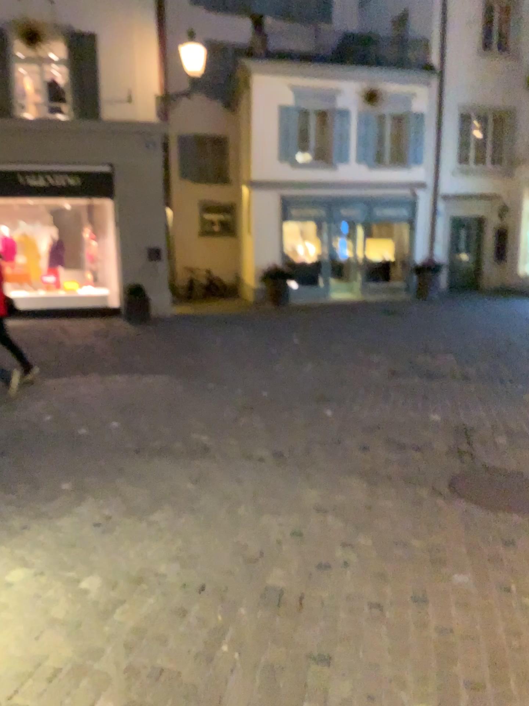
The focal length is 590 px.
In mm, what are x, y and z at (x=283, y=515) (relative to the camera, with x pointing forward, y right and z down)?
(3723, 128, 1071)

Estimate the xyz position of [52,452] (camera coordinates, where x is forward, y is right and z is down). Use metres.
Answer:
(4.96, -1.77, 0.90)

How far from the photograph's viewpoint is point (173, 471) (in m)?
4.48

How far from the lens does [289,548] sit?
329 centimetres

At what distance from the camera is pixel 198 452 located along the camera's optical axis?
4902 mm

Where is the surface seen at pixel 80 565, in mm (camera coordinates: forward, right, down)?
(3184, -986, 1182)

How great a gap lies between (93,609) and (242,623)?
0.72 metres

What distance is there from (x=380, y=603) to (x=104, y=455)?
279 cm

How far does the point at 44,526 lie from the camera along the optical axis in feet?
12.0

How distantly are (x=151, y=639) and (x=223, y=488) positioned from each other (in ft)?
5.44

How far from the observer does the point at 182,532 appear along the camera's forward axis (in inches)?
138

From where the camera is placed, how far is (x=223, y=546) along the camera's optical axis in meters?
3.33

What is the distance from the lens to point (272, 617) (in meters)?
2.68

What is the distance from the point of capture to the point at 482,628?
8.65 ft

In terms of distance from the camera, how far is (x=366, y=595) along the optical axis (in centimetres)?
285
